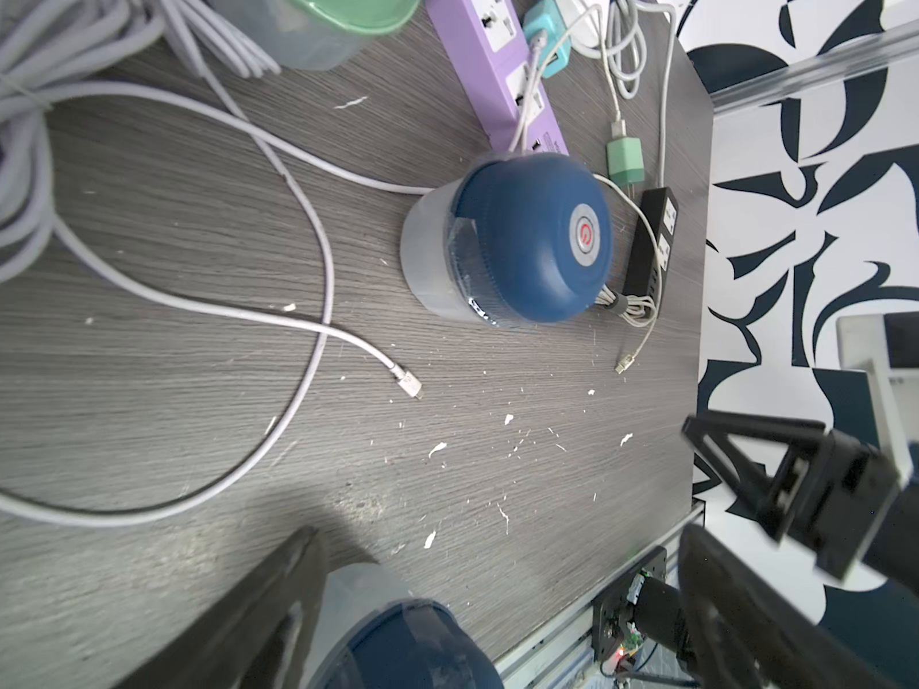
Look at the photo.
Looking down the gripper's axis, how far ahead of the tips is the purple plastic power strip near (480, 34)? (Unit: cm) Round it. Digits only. 25
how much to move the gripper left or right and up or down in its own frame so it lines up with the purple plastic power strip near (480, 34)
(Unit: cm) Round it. 1 to the left, 14 up
